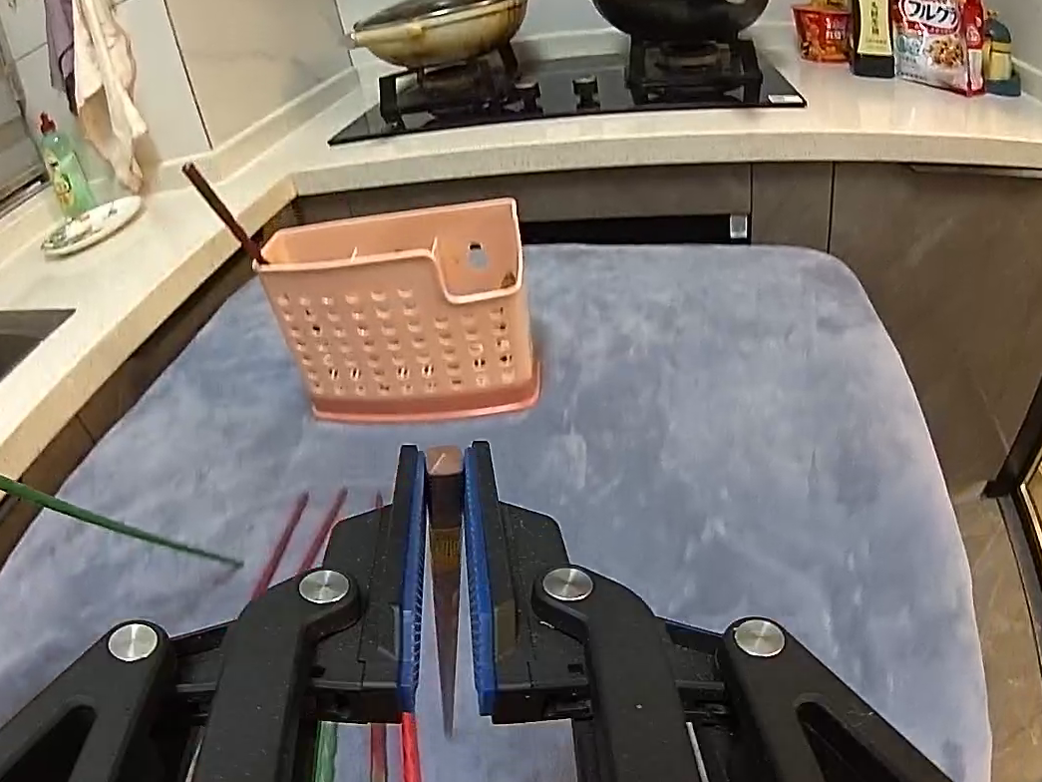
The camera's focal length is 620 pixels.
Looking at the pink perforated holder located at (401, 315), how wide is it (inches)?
About 7 inches.
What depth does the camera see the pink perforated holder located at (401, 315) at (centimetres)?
About 42 centimetres.
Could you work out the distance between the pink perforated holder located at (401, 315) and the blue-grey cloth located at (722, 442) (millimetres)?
About 240 millimetres.
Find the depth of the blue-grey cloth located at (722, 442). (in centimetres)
About 39 centimetres.
